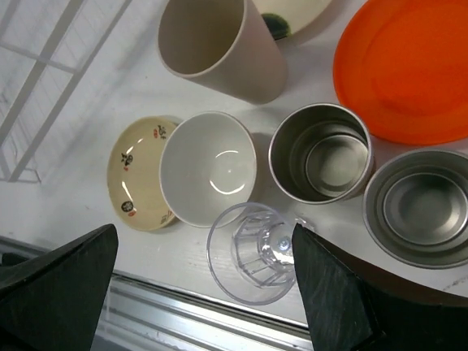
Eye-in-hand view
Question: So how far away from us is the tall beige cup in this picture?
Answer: 31.6 cm

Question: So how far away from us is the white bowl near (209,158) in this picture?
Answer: 38.5 cm

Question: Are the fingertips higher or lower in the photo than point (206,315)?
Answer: higher

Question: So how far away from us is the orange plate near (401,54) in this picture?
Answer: 27.9 cm

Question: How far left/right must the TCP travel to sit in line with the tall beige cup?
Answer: right by 0.6 cm

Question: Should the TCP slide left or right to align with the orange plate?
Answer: right

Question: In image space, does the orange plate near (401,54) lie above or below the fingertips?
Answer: above

